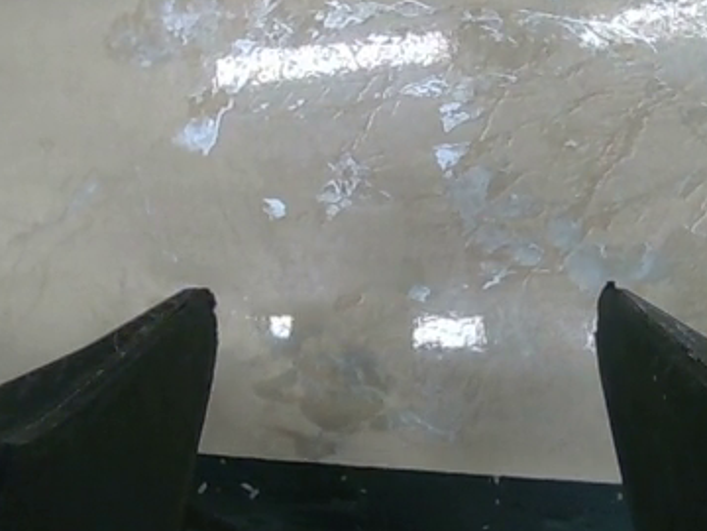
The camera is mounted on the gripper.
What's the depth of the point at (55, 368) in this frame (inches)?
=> 4.2
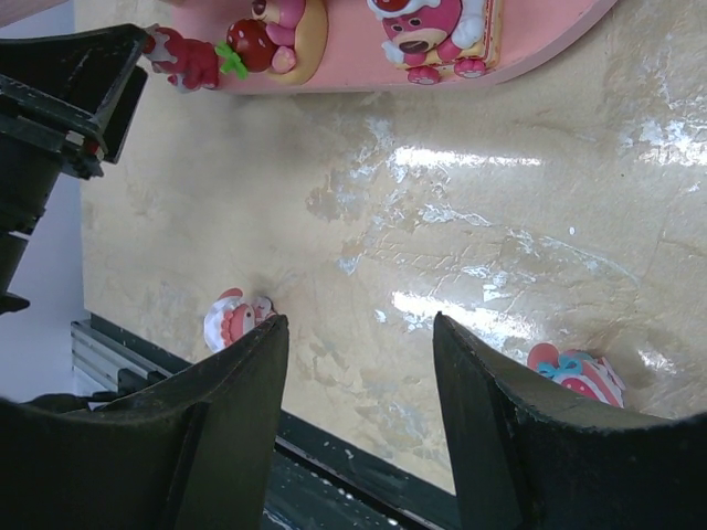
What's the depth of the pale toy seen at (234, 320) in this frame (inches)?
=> 13.6
